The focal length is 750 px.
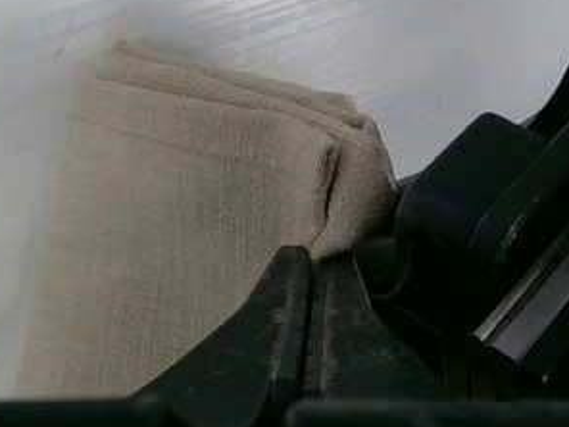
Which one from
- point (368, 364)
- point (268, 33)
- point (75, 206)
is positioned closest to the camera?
point (368, 364)

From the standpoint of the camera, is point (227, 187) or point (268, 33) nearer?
point (227, 187)

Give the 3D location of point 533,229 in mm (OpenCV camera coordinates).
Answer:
(33, 2, 98)

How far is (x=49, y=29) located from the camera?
199mm

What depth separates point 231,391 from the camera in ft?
0.266

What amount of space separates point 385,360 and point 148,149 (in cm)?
9.7

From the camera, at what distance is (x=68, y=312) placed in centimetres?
19.0

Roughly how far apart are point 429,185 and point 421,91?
0.476ft

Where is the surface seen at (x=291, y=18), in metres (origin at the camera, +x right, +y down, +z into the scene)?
(0.002, -0.058, 0.222)

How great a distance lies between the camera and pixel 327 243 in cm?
13.8

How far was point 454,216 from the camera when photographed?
0.098m

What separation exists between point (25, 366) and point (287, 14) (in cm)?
12.0

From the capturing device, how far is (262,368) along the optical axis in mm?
88

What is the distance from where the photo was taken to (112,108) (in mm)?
177

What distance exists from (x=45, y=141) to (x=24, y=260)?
3.1 cm

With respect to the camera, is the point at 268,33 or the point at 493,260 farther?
the point at 268,33

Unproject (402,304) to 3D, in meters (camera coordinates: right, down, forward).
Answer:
(0.018, 0.014, 0.114)

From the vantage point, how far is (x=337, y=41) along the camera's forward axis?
228 mm

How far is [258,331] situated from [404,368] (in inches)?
0.89

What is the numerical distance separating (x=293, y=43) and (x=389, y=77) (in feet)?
0.111

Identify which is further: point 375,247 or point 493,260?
point 375,247

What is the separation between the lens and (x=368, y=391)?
79 mm

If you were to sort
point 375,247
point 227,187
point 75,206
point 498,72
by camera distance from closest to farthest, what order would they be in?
1. point 375,247
2. point 227,187
3. point 75,206
4. point 498,72
